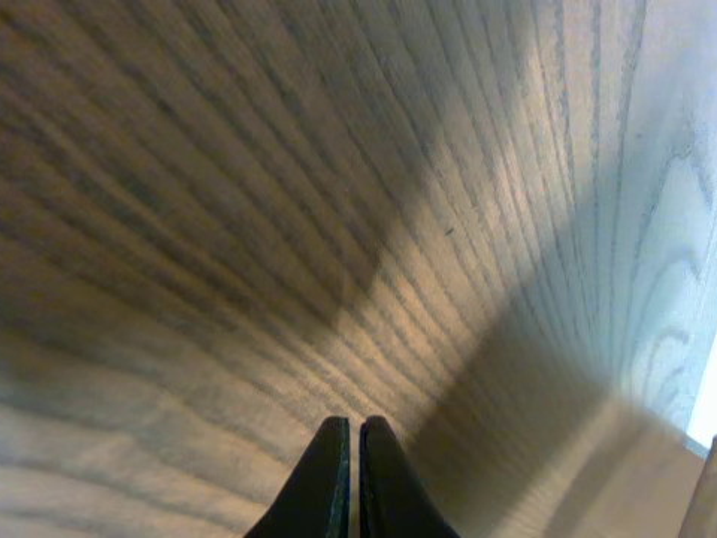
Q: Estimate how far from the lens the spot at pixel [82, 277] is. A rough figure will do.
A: about 73mm
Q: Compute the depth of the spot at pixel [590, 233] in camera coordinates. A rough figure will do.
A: about 182mm
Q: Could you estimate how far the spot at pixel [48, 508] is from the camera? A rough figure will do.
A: about 90mm
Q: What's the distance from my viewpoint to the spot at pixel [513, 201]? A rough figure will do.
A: about 138mm
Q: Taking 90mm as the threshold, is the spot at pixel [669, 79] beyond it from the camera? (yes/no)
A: yes
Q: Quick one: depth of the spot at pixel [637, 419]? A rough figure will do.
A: about 445mm
